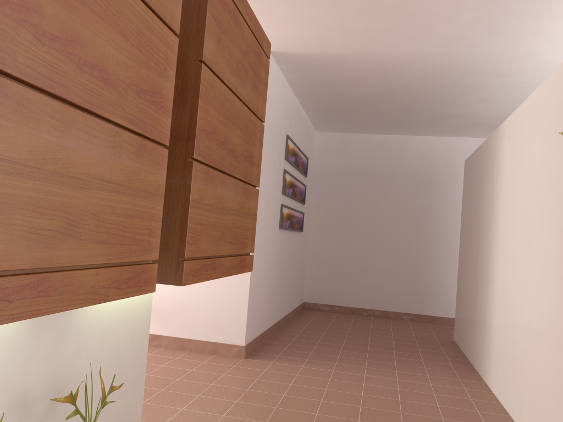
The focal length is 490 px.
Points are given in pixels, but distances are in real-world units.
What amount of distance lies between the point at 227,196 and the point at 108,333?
71 centimetres

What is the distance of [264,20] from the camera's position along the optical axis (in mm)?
3440

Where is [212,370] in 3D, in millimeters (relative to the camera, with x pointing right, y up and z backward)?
(-492, -1136, -3479)

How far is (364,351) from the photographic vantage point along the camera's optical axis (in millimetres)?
4441

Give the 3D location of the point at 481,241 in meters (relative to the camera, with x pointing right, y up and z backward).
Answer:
(1.75, -0.27, -4.26)

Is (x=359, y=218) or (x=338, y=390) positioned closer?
(x=338, y=390)

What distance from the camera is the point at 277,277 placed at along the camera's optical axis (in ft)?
16.2

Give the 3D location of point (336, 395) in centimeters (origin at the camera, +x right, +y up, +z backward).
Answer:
(35, -119, -314)

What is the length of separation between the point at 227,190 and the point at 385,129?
4807 millimetres

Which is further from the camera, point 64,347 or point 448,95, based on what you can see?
point 448,95

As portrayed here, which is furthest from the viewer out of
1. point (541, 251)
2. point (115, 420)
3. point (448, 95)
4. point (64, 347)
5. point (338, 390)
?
point (448, 95)

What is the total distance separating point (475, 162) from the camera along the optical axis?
482cm

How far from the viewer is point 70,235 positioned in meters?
1.03

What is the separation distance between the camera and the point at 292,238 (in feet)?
18.4

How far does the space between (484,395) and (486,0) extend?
102 inches

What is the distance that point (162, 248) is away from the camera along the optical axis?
166 cm

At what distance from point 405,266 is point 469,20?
3944 mm

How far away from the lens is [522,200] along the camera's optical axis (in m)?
3.07

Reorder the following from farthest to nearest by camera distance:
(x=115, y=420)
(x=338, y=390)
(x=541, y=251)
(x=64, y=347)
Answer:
1. (x=338, y=390)
2. (x=541, y=251)
3. (x=115, y=420)
4. (x=64, y=347)

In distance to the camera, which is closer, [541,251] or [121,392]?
[121,392]

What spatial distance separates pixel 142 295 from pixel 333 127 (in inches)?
191

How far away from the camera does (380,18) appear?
10.7 ft

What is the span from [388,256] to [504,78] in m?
3.03
